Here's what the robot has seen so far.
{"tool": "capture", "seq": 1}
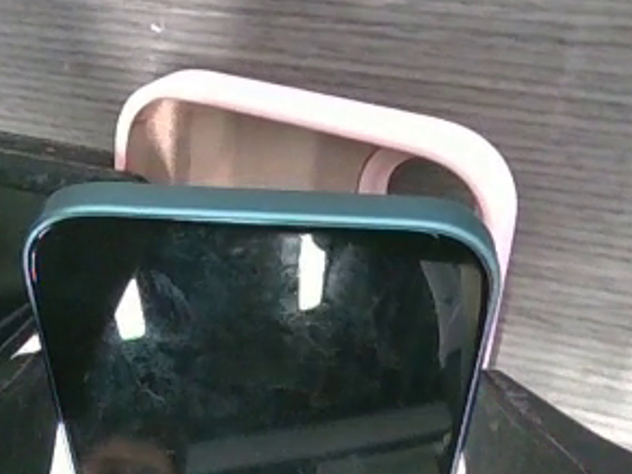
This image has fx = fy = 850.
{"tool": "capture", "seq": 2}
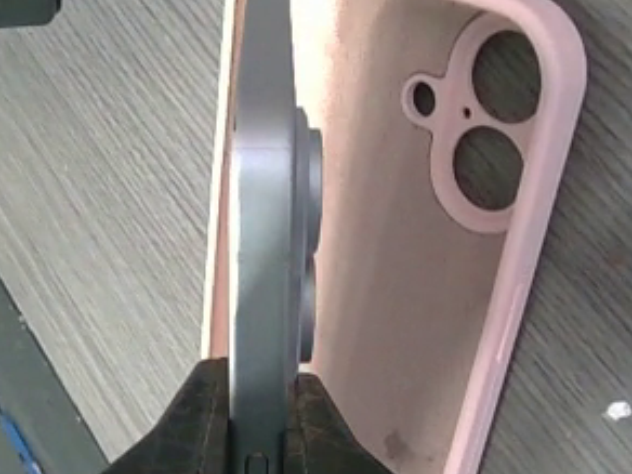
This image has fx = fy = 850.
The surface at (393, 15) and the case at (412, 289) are 5.7 cm apart.
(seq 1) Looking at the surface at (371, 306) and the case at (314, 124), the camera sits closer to the surface at (371, 306).
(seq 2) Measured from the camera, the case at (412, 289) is 18.5 cm away.
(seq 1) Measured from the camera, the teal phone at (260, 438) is 14.0 cm away.
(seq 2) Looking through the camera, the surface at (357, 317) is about 19.8 cm away.
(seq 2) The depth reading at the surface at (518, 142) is 15.9 cm.
